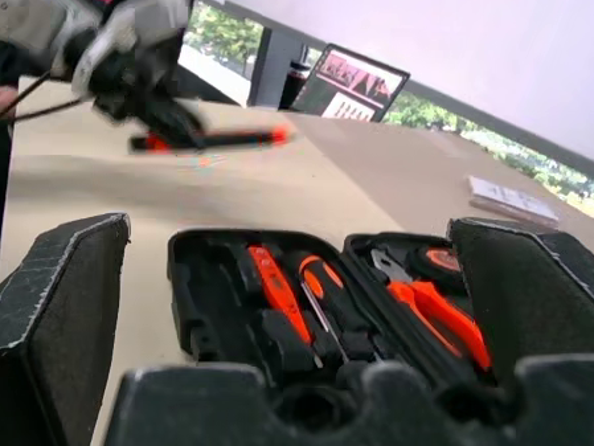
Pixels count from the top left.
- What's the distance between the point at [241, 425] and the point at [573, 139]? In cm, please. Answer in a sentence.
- That's roughly 99.7 centimetres.
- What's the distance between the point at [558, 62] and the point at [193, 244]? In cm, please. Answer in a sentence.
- That's roughly 81.7 centimetres.
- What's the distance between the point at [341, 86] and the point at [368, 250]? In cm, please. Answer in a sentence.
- That's roughly 81.4 centimetres.
